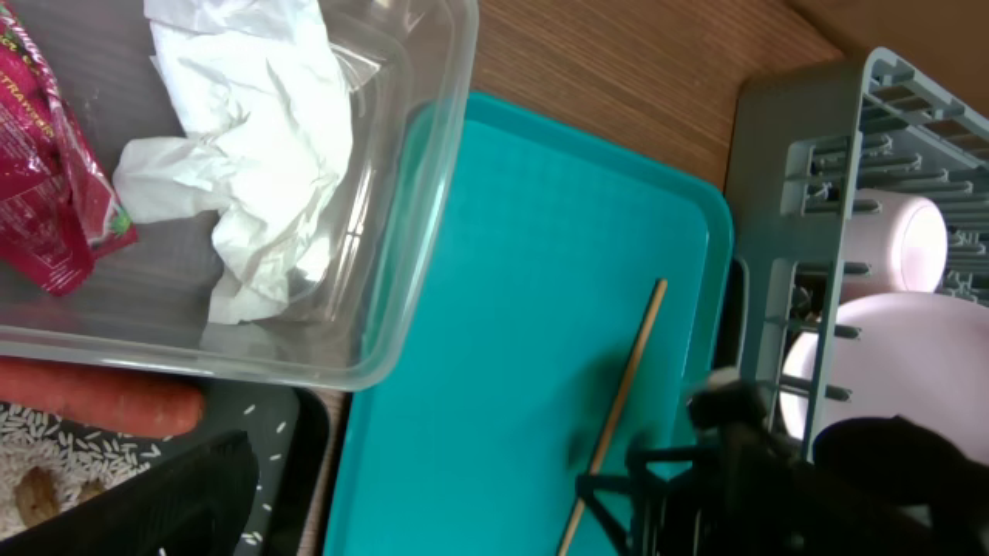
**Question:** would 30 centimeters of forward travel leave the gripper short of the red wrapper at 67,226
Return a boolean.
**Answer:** false

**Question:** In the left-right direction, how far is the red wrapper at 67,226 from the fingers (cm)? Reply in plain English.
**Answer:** 18.5 centimeters to the left to line up with the red wrapper at 67,226.

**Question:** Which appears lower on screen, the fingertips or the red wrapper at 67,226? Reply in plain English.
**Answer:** In the picture, the fingertips appear lower than the red wrapper at 67,226.

